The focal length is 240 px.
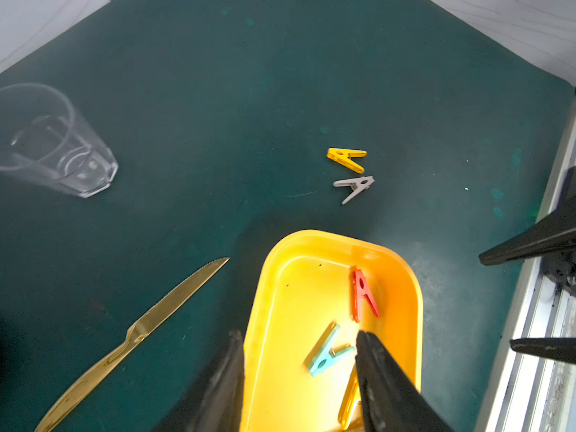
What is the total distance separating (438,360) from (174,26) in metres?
0.56

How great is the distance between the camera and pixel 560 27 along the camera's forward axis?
1.268 feet

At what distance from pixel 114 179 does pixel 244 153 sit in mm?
157

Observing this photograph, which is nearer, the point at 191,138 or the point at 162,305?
the point at 162,305

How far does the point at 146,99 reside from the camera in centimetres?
33.6

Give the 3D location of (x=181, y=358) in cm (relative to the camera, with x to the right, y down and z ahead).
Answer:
(-11.0, 14.0, 26.4)

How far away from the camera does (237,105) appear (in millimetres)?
346

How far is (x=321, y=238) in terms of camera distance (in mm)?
251

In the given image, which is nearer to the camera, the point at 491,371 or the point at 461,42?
the point at 491,371

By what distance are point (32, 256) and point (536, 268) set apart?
24.75 inches

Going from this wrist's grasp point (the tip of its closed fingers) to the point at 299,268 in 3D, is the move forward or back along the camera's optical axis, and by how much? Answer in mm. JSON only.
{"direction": "forward", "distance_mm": 199}

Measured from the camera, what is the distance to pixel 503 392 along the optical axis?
0.28 metres

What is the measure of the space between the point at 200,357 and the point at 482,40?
0.67 metres

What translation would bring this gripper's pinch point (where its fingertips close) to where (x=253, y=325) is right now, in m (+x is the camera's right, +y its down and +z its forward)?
(-0.037, 0.045, 0.130)

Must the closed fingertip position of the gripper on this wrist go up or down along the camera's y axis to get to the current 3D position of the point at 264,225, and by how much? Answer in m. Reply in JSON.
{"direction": "up", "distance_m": 0.038}

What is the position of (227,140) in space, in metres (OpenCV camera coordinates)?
(-0.081, -0.095, 0.330)

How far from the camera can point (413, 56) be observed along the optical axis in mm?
403

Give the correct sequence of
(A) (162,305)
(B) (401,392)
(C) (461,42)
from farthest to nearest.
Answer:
(C) (461,42), (A) (162,305), (B) (401,392)

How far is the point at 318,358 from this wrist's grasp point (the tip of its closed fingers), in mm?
198

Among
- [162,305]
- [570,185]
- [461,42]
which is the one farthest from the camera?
[461,42]

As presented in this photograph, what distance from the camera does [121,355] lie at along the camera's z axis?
26.0 centimetres

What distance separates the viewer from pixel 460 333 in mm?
294

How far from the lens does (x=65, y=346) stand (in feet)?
0.85

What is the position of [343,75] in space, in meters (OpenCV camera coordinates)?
(0.089, -0.211, 0.377)

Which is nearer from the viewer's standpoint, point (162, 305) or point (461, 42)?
point (162, 305)

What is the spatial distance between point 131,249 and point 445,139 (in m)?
0.46

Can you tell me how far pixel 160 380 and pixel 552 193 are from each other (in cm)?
58.9
